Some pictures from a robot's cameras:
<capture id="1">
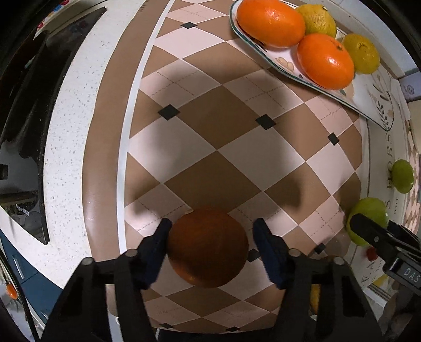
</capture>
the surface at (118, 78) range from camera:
4.7 inches.
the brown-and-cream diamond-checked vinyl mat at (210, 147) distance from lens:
5.0 inches.
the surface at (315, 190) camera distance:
5.2 inches.
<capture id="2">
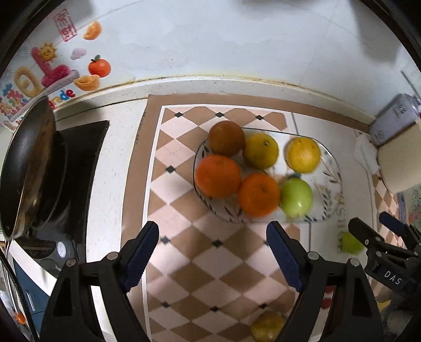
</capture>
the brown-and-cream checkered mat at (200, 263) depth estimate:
9.0 inches.
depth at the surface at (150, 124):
11.9 inches.
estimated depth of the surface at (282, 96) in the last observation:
12.3 inches.
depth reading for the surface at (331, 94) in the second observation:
11.0 inches.
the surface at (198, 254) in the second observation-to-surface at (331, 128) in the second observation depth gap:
3.0 inches.
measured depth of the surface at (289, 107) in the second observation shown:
12.5 inches.
